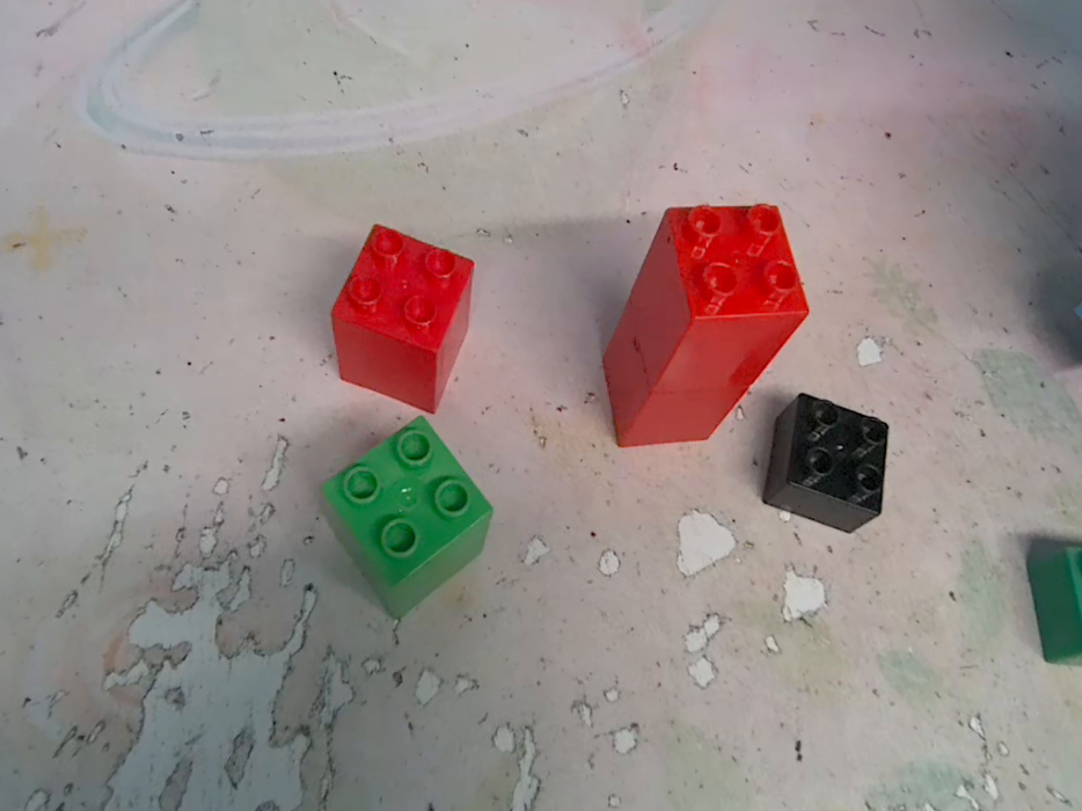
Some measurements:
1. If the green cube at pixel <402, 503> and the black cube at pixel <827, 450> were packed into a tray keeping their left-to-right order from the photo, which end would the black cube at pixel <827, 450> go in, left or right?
right
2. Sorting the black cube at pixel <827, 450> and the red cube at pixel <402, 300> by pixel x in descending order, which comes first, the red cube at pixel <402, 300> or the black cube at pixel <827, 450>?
the black cube
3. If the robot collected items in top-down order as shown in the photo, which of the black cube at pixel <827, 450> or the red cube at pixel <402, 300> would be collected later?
the black cube
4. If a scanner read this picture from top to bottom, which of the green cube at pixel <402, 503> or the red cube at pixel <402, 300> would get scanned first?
the red cube
